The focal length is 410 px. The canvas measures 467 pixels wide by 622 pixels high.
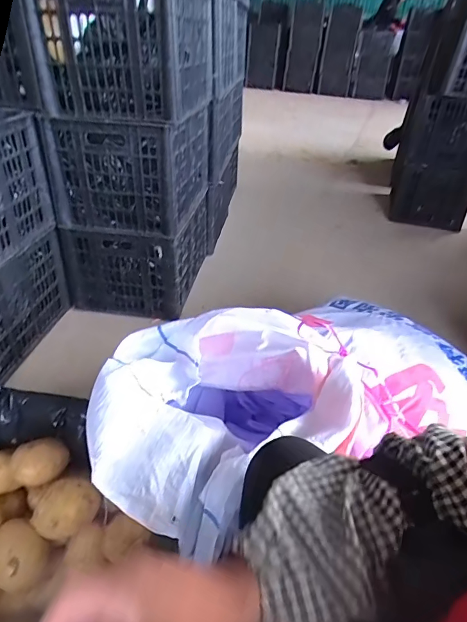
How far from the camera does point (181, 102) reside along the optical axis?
96.4cm

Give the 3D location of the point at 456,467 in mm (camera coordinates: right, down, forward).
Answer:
(149, 104, 272)

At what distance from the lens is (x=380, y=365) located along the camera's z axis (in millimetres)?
659

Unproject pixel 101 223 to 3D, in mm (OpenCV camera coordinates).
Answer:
(-363, -241, 1121)

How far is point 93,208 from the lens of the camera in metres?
1.10

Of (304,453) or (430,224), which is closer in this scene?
(304,453)

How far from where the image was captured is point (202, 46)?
43.72 inches

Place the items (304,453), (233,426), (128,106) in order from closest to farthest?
(304,453) → (233,426) → (128,106)

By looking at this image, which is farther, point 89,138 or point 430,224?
point 430,224

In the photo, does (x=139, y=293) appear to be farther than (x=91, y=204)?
Yes

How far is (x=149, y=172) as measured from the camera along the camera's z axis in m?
1.02

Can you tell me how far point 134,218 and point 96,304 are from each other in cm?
31.6

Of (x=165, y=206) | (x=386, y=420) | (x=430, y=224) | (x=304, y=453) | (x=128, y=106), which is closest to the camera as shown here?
(x=304, y=453)

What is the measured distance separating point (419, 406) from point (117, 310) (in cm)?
92.3

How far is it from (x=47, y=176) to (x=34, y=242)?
0.18 meters

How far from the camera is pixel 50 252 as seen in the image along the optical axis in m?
1.14

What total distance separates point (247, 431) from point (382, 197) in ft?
6.88

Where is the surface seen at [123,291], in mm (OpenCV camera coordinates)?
(-334, -59, 1238)

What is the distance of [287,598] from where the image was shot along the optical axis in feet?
0.78

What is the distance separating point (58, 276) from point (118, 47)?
61.4cm

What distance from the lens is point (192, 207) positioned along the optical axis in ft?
4.29

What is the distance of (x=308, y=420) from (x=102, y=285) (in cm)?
84.9

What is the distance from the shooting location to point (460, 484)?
0.26 meters
